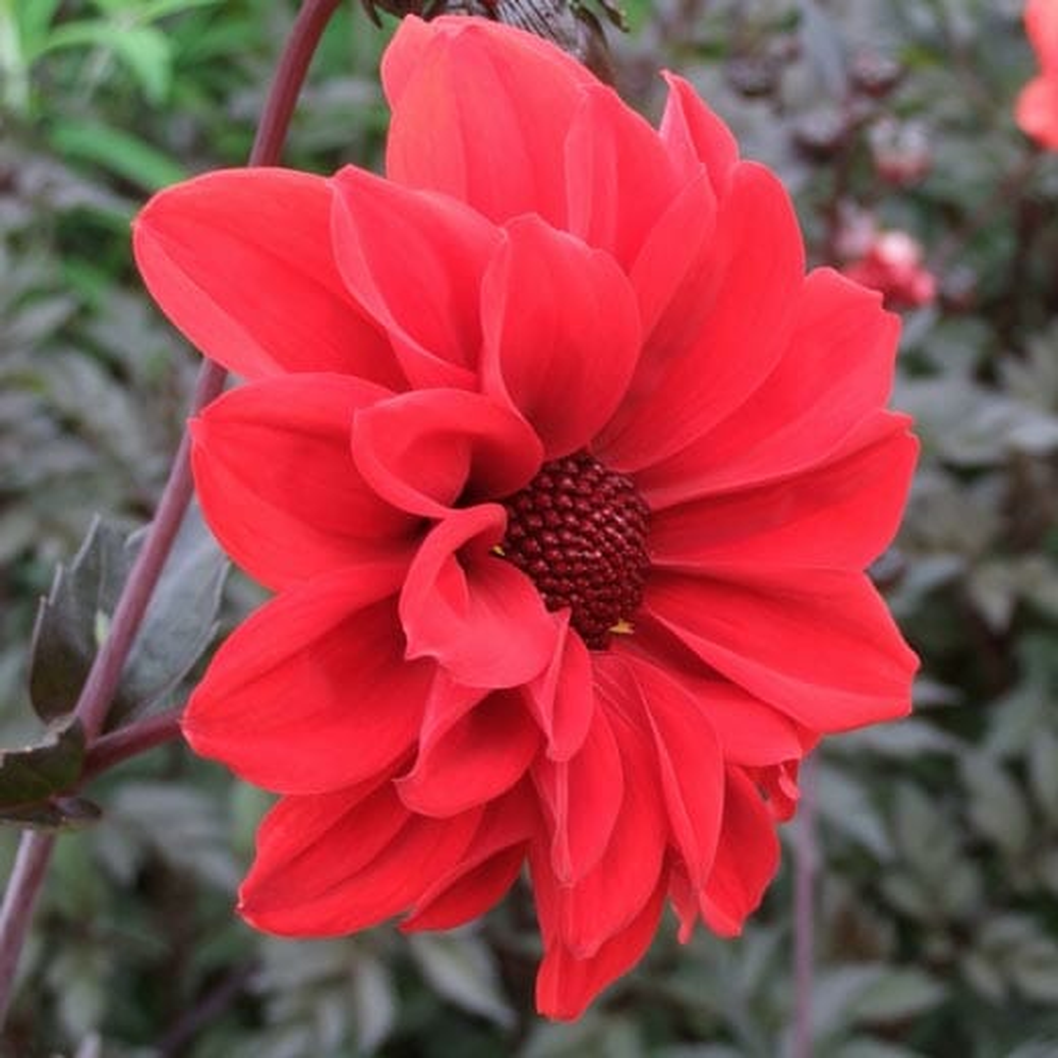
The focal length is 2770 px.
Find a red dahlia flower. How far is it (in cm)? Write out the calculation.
Position in the image: (536, 507)
Endpoints: (487, 27), (576, 1012)
Apparent size = √((576 - 487)² + (1012 - 27)²) = 989 px
Actual size ≈ 9.4 cm
Distance from the camera = focal length · actual size / apparent size = 2770 · 9.4 / 989 = 26.3 cm
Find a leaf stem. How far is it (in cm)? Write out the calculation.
Position in the image: (131, 741)
Endpoints: (82, 770), (182, 713)
Apparent size = √((182 - 82)² + (770 - 713)²) = 115 px
Actual size ≈ 1.2 cm
Distance from the camera = focal length · actual size / apparent size = 2770 · 1.2 / 115 = 28.9 cm
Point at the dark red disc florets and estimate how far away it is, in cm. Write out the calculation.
Position in the image: (580, 542)
Endpoints: (554, 460), (605, 645)
Apparent size = √((605 - 554)² + (645 - 460)²) = 192 px
Actual size ≈ 1.9 cm
Distance from the camera = focal length · actual size / apparent size = 2770 · 1.9 / 192 = 27.4 cm
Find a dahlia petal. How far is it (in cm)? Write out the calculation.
Position in the image: (725, 330)
Endpoints: (635, 468), (786, 196)
Apparent size = √((786 - 635)² + (468 - 196)²) = 311 px
Actual size ≈ 3.1 cm
Distance from the camera = focal length · actual size / apparent size = 2770 · 3.1 / 311 = 27.6 cm
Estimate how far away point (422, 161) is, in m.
0.265
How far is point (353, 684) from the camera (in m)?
0.257
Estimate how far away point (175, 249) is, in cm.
25.3
